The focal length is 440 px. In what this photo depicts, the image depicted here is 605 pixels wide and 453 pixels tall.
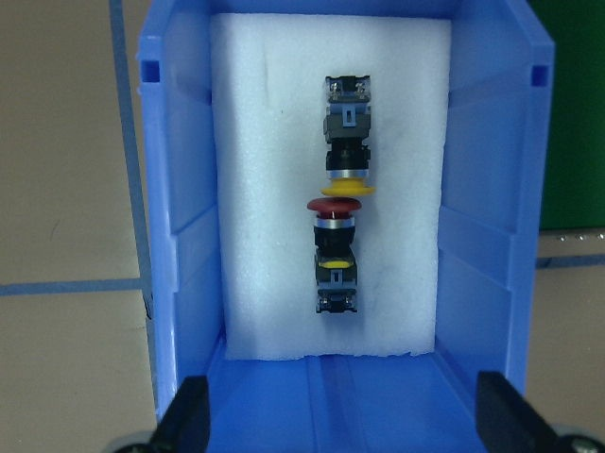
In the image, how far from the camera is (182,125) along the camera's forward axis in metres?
0.246

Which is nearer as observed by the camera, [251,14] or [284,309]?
[251,14]

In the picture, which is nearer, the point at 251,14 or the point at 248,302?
the point at 251,14

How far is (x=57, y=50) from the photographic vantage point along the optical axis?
0.331 meters

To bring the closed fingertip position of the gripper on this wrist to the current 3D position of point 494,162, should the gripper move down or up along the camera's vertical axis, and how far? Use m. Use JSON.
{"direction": "up", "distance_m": 0.096}

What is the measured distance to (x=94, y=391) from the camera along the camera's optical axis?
0.380 m

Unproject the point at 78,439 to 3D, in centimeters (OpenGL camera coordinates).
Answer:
(-20.1, -18.8, -38.8)

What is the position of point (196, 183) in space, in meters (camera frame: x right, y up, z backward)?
(-0.067, 0.028, -0.271)

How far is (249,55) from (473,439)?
0.294m

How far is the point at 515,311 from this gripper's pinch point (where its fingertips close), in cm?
12.7

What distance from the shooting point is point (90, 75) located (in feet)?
1.099

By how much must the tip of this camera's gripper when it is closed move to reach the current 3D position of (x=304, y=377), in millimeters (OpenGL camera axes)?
(-13, -54, -168)

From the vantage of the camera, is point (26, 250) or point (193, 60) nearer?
point (193, 60)

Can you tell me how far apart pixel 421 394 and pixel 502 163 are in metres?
0.171

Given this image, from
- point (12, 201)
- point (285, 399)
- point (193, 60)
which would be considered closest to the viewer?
point (193, 60)

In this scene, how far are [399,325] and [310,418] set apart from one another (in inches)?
4.18

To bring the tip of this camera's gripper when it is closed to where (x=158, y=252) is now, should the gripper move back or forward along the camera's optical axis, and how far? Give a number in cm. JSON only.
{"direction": "forward", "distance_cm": 6.6}

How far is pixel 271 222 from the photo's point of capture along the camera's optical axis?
1.075ft

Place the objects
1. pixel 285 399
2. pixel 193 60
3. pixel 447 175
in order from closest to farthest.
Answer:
1. pixel 193 60
2. pixel 285 399
3. pixel 447 175

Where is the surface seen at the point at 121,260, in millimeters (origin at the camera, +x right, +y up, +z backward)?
(-151, -26, -361)

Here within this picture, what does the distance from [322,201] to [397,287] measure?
0.098m

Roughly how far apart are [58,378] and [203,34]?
31.0 centimetres

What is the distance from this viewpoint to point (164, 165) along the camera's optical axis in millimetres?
219

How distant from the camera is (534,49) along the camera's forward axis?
0.699ft

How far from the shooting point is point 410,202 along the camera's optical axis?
1.089 ft

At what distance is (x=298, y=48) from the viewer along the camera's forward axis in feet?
1.018

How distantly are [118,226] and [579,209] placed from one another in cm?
34.2
